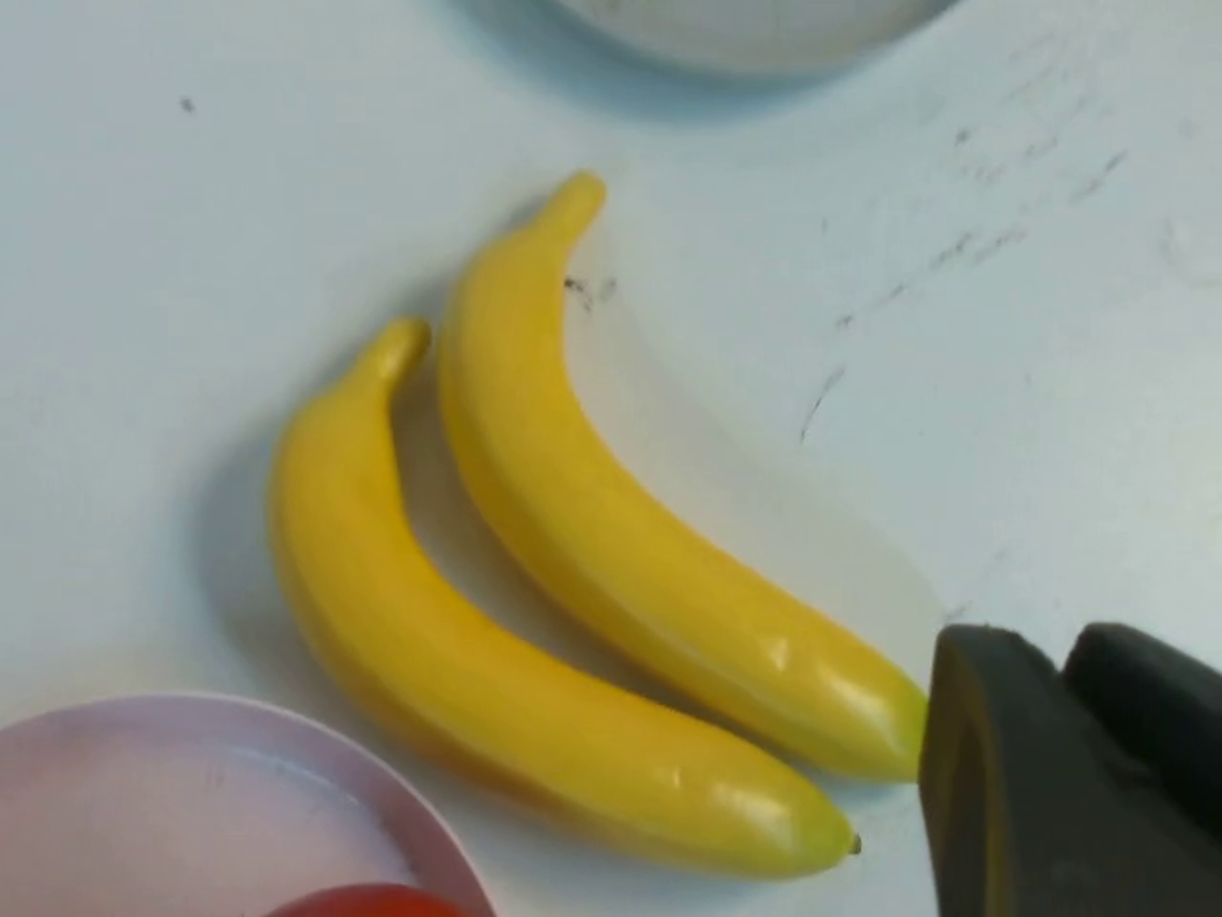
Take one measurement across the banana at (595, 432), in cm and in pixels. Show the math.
True size ≈ 15.1 cm
Endpoints: (481, 252), (797, 753)
Size in pixels = sqrt((797 - 481)^2 + (753 - 252)^2) = 592 px
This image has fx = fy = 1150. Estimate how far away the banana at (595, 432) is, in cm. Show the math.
Depth = focal length * true size / size in pixels = 1150 * 15.1 / 592 = 29.3 cm
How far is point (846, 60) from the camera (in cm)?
33.1
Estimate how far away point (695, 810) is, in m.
0.266
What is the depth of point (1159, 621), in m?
0.308
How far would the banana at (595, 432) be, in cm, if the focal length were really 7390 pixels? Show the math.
Depth = focal length * true size / size in pixels = 7390 * 15.1 / 592 = 188.5 cm
